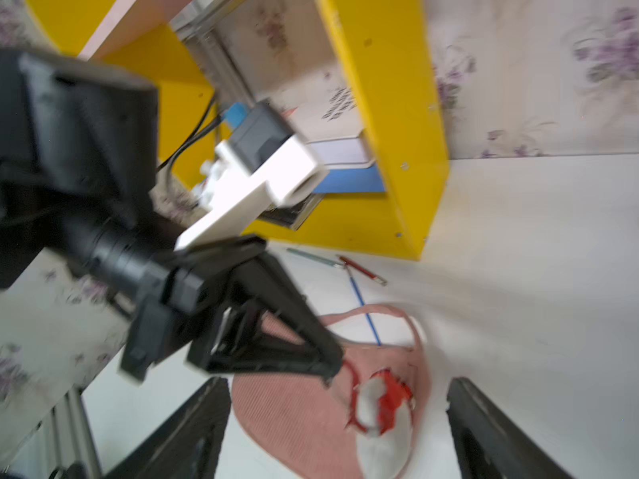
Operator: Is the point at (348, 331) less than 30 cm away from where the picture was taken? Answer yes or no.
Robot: No
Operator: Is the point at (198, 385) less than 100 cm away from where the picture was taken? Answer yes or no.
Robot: Yes
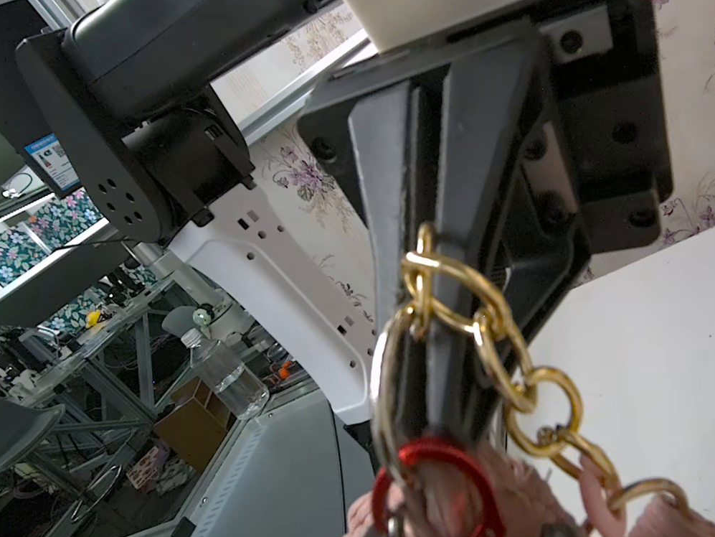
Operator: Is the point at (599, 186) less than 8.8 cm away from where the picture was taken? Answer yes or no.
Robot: No
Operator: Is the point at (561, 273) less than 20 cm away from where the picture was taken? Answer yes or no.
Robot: Yes
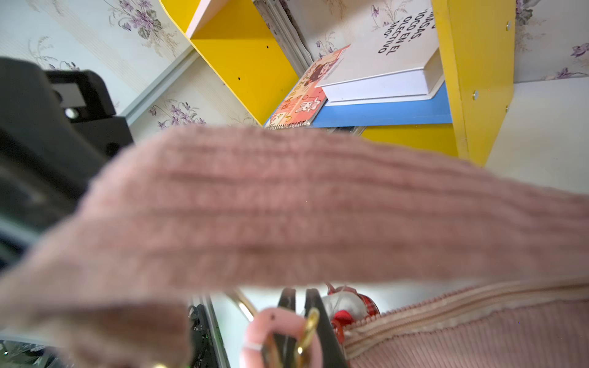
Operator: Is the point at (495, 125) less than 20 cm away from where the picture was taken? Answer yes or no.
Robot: No
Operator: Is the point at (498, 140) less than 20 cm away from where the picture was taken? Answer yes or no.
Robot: No
